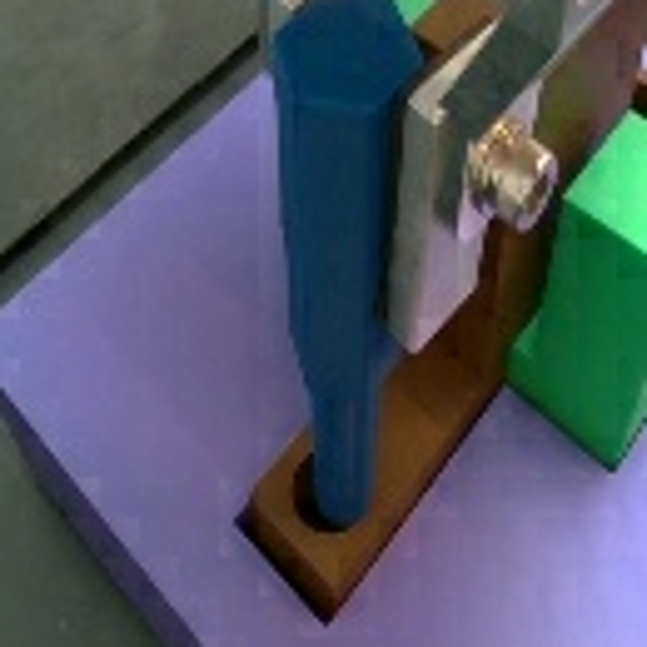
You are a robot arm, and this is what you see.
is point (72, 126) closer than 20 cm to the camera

nope

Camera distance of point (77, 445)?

Somewhere near 22.0 cm.

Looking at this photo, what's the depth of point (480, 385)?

Maybe 21.0 cm.

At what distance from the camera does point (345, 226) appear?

Maybe 12.6 cm.

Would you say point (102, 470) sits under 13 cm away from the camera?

nope

